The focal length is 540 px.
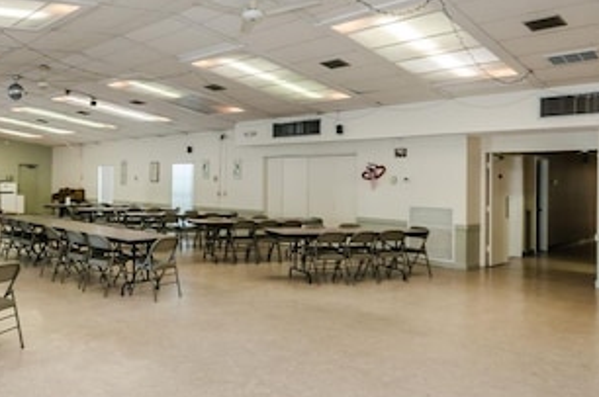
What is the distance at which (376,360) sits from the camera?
467cm

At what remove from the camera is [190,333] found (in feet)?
16.6

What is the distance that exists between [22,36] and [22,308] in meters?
3.50

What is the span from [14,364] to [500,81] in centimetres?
756

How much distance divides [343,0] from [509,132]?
4.70m

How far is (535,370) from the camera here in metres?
4.76

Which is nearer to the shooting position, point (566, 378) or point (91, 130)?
point (566, 378)

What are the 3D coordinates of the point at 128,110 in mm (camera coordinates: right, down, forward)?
(-4218, -2160, 12693)

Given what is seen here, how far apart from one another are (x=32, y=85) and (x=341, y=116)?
624 centimetres

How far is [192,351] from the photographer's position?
4525 millimetres

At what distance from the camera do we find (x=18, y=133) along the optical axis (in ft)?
57.4

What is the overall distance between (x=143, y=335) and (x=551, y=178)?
1214 cm

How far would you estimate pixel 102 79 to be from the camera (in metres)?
9.39

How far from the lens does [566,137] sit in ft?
31.8

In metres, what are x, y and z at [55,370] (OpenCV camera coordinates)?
(-1.84, 1.31, 3.79)

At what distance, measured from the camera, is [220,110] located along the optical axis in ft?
38.8

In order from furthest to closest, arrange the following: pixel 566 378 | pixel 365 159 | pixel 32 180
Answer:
1. pixel 32 180
2. pixel 365 159
3. pixel 566 378

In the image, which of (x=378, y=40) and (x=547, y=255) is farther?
(x=547, y=255)

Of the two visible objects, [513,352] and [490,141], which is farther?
[490,141]

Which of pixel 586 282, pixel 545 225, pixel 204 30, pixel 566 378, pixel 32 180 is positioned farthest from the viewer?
pixel 32 180

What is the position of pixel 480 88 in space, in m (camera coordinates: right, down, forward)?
(2.60, -1.67, 9.15)

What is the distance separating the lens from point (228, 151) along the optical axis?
556 inches

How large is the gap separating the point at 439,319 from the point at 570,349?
120cm
